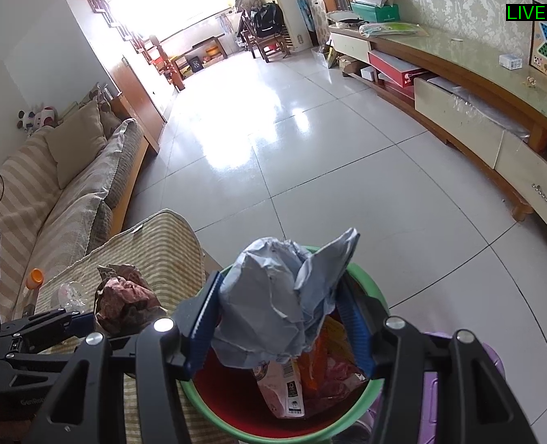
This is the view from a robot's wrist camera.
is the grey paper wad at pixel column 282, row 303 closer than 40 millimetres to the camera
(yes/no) No.
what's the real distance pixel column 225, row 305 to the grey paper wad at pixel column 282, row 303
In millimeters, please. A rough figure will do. The distance of pixel column 225, row 305 from the grey paper wad at pixel column 282, row 303 is about 24 millimetres.
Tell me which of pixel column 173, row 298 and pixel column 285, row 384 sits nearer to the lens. Comparing how far pixel column 173, row 298 and pixel column 285, row 384 are from the camera, the nearer is pixel column 285, row 384.
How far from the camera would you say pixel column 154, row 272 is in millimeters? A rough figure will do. The camera is separated from pixel column 154, row 272 by 336 millimetres.
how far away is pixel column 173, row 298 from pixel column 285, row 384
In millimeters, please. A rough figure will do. Taking depth into account, pixel column 285, row 384 and pixel column 173, row 298 are 188 millimetres apart.
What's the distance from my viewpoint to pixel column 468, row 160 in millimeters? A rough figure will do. Relative to the camera, pixel column 468, row 160 sits at a depth of 760 millimetres.
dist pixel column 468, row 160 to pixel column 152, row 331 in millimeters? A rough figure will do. The real-world distance between pixel column 468, row 160 and pixel column 152, row 331 is approximately 1114 millimetres.
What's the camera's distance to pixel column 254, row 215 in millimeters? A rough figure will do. Pixel column 254, row 215 has a depth from the camera of 995 millimetres.
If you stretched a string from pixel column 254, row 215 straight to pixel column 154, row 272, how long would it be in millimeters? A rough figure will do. The distance of pixel column 254, row 215 from pixel column 154, row 272 is about 674 millimetres.
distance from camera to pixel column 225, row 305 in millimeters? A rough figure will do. Pixel column 225, row 305 appears at a camera distance of 101 millimetres.
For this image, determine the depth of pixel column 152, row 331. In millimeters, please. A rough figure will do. From the viewpoint of this photo, pixel column 152, row 331 is 72 millimetres away.
